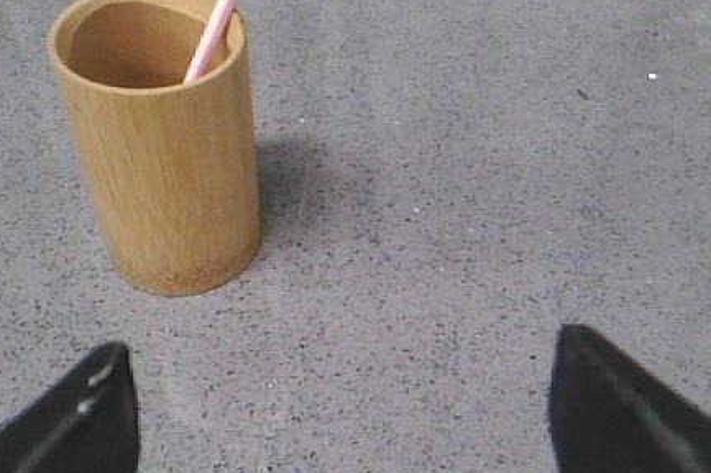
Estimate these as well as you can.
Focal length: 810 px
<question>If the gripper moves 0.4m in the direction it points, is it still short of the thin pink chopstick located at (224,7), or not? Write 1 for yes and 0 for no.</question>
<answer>0</answer>
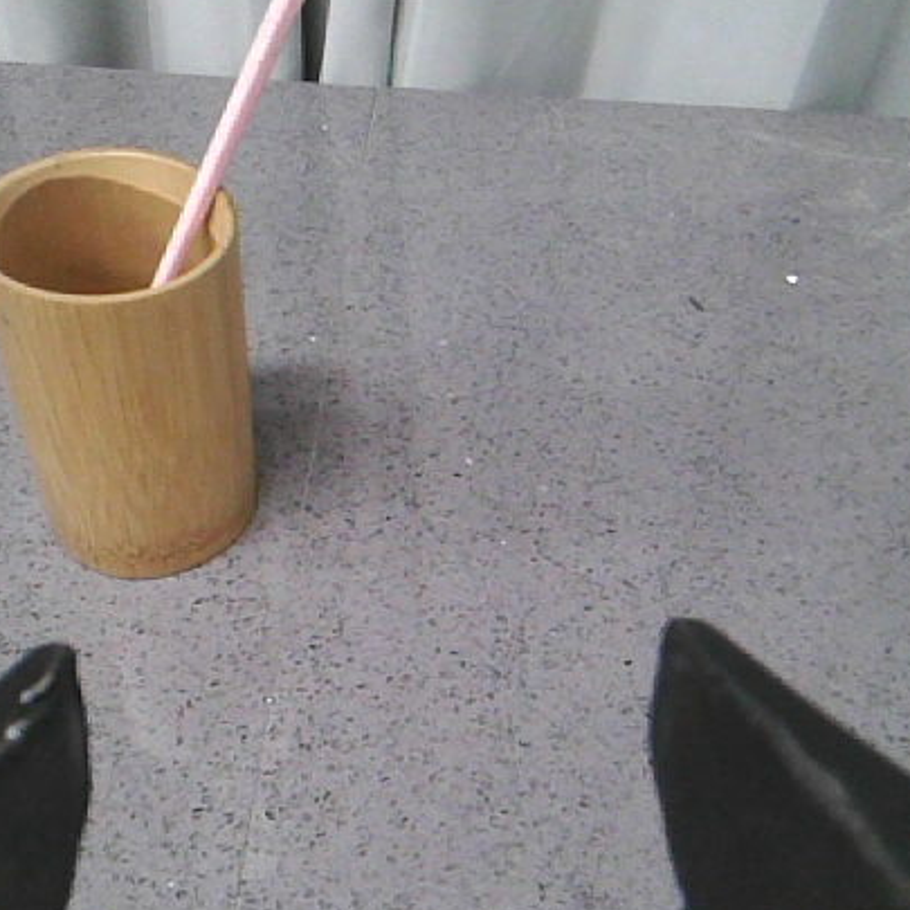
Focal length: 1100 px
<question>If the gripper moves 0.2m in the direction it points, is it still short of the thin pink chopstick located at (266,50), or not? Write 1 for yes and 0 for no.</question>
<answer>1</answer>
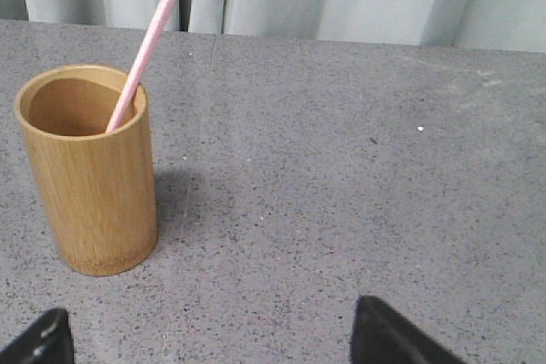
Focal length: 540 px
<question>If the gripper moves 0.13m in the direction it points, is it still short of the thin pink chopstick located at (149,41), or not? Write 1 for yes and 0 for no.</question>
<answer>1</answer>
